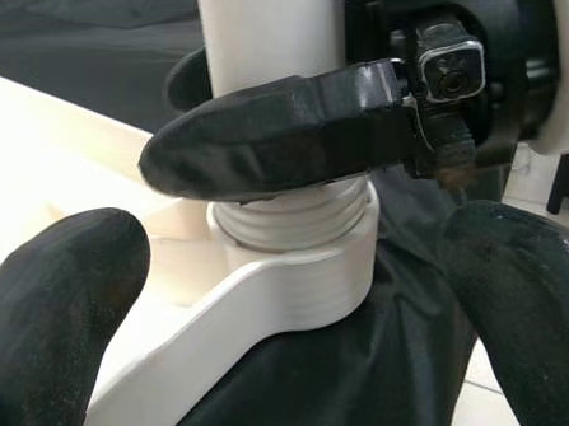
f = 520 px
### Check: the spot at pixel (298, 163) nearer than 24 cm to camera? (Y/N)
Y.

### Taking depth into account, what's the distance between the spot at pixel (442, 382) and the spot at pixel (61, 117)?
19.5 cm.

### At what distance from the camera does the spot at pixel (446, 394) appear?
18.3 cm.

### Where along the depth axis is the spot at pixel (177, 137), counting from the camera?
12.6 cm.

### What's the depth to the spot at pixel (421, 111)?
11.8 cm.

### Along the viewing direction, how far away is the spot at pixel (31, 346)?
6.0 cm.

